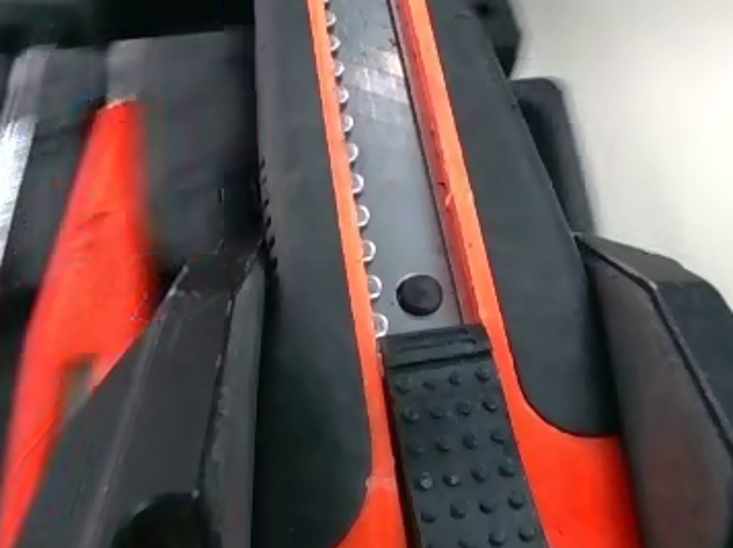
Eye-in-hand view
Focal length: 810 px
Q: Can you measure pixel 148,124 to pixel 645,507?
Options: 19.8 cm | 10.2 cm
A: 10.2 cm
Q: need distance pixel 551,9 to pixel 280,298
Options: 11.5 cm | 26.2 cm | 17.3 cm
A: 11.5 cm
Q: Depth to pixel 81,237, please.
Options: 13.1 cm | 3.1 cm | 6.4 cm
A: 13.1 cm
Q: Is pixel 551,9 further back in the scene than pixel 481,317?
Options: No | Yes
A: Yes
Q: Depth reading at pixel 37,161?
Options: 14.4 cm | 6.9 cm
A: 14.4 cm
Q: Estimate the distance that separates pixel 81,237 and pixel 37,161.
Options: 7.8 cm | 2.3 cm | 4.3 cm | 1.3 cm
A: 2.3 cm
